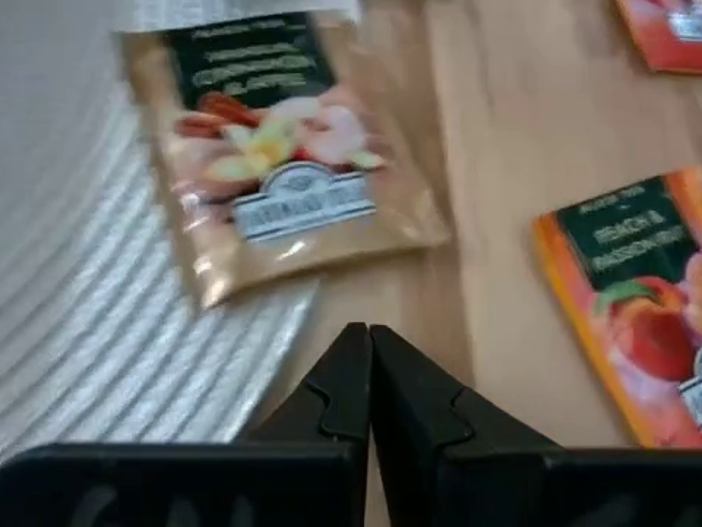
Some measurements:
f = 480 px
Operator: The point at (244, 91) is how far from the camera? No need to be exact.
Robot: About 12 cm from the camera.
Operator: camera to the point at (367, 75) distance pls
No need to be exact.
Robot: Looks like 14 cm.
Operator: Is the gap between the camera and the point at (116, 163) smaller than 23 cm?
Robot: Yes
